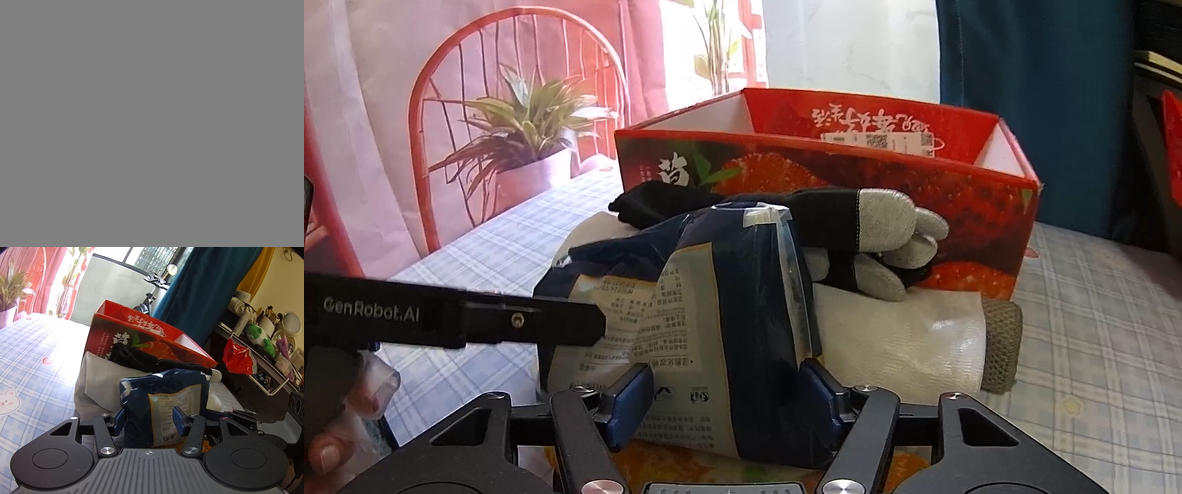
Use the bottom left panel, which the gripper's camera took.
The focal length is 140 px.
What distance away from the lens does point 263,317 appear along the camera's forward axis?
0.693 meters

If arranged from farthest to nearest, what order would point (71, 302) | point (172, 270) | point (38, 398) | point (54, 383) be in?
1. point (172, 270)
2. point (71, 302)
3. point (54, 383)
4. point (38, 398)

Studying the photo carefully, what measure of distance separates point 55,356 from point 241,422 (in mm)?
388

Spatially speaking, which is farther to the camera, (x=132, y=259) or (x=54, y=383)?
(x=132, y=259)

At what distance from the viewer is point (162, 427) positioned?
15.0 centimetres

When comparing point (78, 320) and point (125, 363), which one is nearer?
point (125, 363)

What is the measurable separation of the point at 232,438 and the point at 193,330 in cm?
62.5

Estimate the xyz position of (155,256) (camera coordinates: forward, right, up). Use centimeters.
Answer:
(171.2, 8.7, 195.0)

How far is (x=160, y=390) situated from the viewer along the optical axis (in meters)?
0.162

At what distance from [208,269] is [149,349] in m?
0.516

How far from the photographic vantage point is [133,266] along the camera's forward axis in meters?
1.628

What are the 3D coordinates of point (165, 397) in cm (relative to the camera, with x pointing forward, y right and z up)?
(15.9, 1.7, -2.6)

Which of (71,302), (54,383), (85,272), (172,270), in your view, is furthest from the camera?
(172,270)

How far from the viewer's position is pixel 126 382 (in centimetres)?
15.9

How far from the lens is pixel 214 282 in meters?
0.475

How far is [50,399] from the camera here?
7.33 inches

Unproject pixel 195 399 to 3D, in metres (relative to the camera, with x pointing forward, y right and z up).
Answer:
(0.174, 0.058, -0.030)

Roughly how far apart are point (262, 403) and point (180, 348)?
851 millimetres

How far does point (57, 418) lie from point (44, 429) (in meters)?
0.030

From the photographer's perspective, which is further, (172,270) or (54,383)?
(172,270)

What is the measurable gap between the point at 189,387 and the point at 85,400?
14.7 cm

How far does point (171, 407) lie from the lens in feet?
0.521

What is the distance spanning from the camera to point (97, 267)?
4.519ft
